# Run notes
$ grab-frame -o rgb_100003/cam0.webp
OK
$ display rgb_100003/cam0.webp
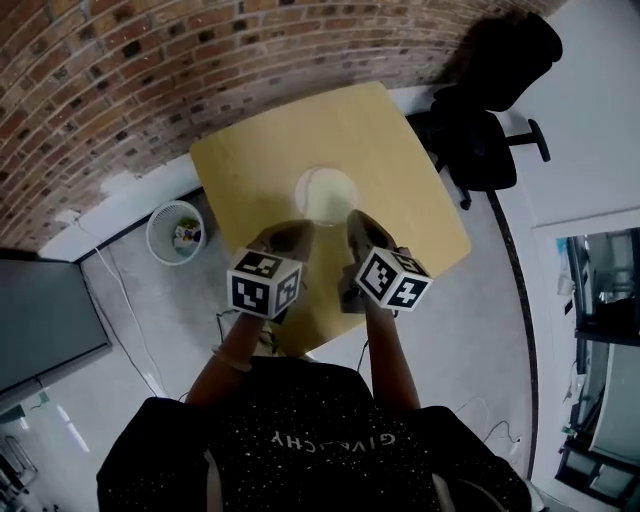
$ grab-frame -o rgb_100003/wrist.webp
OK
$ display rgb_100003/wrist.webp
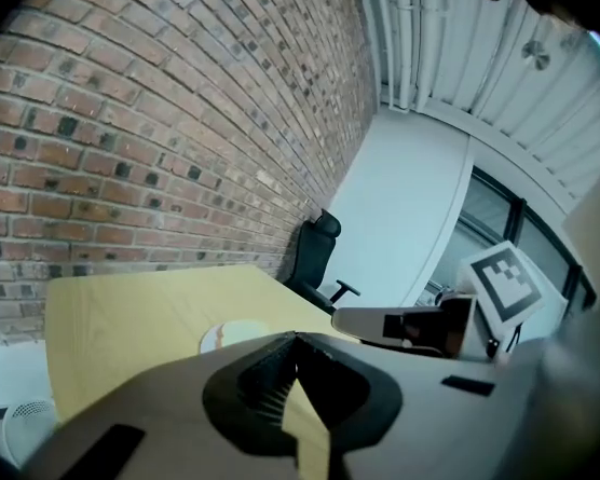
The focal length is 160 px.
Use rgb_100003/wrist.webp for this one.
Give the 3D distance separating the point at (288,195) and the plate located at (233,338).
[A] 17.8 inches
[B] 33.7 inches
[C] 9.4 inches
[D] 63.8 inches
B
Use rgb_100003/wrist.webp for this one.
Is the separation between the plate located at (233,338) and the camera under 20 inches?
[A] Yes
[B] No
A
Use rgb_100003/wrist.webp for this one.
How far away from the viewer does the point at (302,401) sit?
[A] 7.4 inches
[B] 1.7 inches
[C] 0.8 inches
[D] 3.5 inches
A
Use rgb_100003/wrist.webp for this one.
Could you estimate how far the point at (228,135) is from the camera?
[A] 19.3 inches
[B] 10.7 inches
A
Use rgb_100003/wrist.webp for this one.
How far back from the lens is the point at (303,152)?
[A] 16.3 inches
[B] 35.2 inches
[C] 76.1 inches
B
